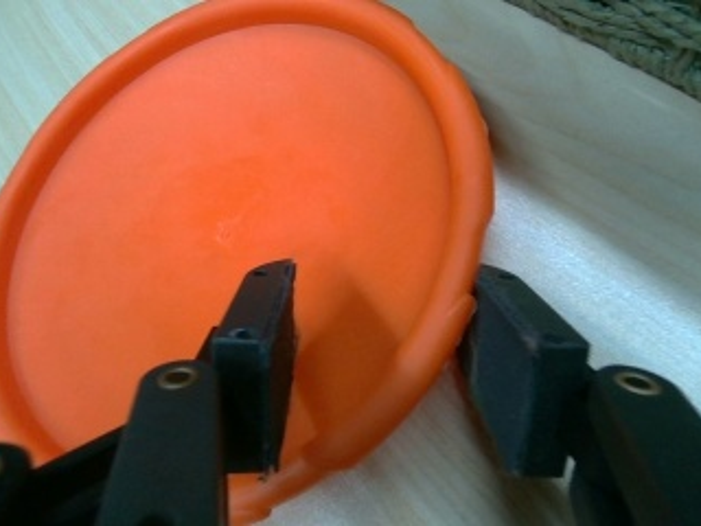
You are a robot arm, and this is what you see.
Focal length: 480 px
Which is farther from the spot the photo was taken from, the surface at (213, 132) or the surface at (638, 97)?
It would be the surface at (213, 132).

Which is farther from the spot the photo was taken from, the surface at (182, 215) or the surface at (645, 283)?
It would be the surface at (182, 215).

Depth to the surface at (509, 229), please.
Roughly 119 millimeters from the viewpoint.

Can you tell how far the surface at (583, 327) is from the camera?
Around 106 millimeters.

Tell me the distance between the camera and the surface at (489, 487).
The surface at (489, 487) sits about 101 millimeters away.

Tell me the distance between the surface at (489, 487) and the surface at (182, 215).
It comes to 109 millimeters.

